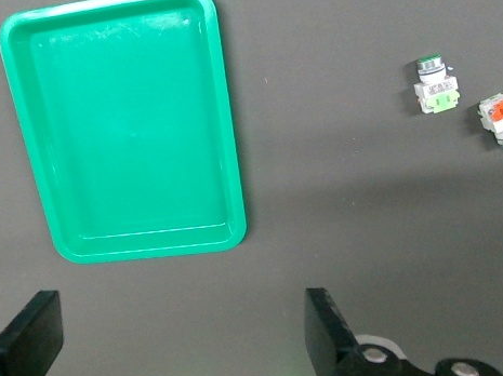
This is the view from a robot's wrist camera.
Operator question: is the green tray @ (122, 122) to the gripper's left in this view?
Yes.
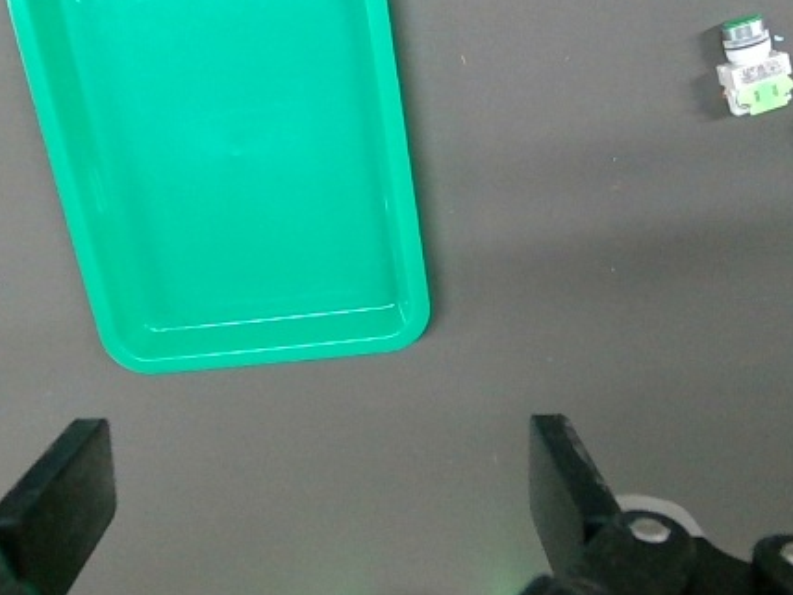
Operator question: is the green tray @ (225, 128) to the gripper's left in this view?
Yes.
